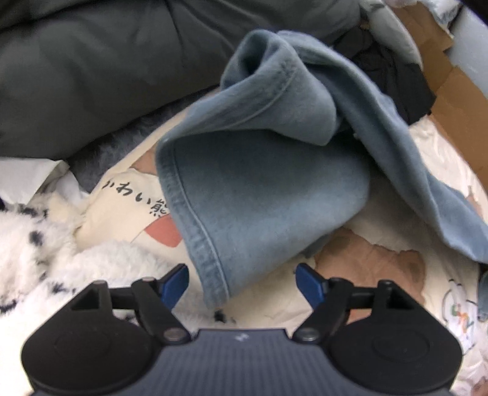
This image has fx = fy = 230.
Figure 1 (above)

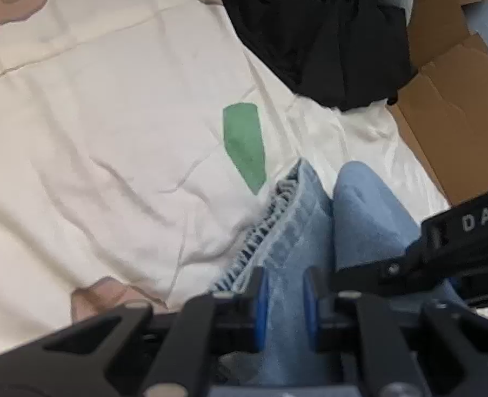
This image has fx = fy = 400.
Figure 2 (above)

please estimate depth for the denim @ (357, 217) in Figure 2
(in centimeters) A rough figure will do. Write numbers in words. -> twenty-three centimetres
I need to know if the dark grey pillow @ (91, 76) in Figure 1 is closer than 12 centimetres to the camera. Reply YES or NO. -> NO
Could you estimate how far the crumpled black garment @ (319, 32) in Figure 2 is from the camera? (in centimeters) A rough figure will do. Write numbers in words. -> forty-two centimetres
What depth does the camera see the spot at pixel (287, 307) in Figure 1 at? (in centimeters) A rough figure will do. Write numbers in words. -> twenty-three centimetres
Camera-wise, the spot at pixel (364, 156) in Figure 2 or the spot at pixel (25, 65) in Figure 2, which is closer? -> the spot at pixel (25, 65) in Figure 2
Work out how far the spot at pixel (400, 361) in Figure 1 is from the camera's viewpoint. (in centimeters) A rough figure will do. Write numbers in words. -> four centimetres
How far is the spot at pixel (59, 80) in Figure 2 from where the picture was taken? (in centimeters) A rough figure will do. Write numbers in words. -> twenty-three centimetres
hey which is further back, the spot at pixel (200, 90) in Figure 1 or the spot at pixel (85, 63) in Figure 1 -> the spot at pixel (200, 90) in Figure 1
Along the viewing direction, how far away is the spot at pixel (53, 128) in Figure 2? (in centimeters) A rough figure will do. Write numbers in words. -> twenty-two centimetres
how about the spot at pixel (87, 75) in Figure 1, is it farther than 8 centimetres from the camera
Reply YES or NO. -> YES
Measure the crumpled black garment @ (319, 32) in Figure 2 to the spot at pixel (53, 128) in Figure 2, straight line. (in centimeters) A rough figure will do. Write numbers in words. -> thirty-two centimetres
